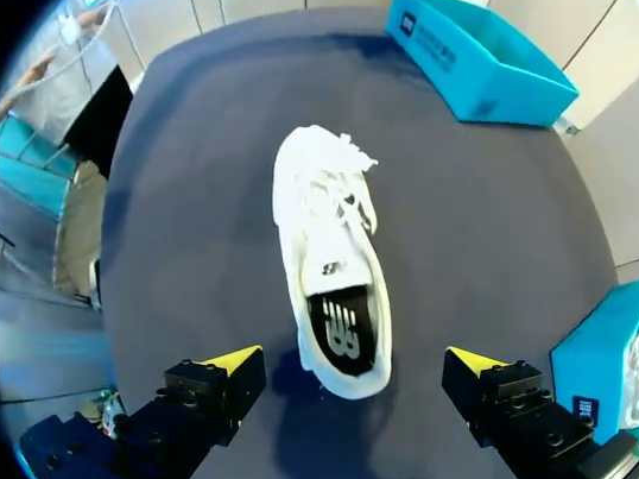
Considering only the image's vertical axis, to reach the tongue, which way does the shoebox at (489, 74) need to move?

down

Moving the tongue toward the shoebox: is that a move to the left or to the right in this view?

right

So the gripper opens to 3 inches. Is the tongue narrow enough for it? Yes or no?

yes

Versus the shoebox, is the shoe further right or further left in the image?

left

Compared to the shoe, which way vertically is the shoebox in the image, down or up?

up

